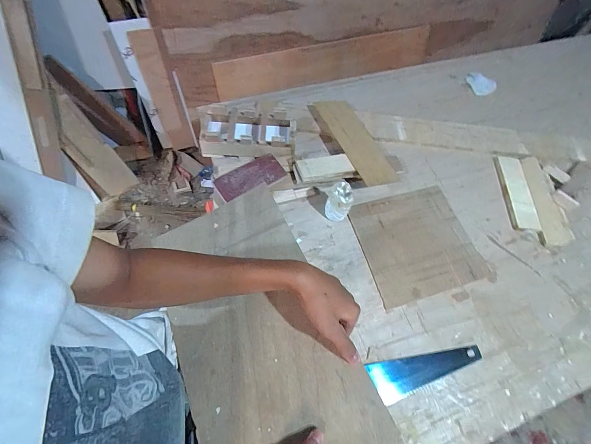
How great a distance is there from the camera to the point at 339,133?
3.047 ft

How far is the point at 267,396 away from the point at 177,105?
138.0 cm

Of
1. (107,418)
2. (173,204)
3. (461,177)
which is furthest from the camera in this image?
(173,204)

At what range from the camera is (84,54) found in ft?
3.977

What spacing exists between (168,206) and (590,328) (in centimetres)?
168.7

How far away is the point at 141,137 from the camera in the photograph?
5.057 feet

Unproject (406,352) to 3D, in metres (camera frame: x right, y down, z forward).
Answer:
(0.262, 0.307, 0.681)

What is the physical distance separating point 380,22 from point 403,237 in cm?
121.1

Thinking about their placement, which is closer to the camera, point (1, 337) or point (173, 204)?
point (1, 337)

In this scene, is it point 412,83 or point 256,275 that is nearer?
point 256,275

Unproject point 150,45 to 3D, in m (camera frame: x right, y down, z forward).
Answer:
(-0.583, -0.712, 1.166)

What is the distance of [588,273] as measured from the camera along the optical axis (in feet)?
2.581

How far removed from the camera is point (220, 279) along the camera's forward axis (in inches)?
14.51

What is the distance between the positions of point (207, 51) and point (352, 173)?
0.855m

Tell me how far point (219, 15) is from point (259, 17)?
17.1 centimetres

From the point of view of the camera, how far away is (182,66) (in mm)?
1239

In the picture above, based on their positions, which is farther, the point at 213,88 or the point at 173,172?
the point at 173,172

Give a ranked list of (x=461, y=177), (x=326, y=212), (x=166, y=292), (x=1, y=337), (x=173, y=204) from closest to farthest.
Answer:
(x=1, y=337), (x=166, y=292), (x=326, y=212), (x=461, y=177), (x=173, y=204)

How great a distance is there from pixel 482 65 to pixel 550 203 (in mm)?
640

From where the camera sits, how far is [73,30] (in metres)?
1.123

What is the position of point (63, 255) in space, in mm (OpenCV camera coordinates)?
(-178, 26, 221)

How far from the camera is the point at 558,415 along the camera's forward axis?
1.133 m

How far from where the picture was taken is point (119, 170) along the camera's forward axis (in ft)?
4.696
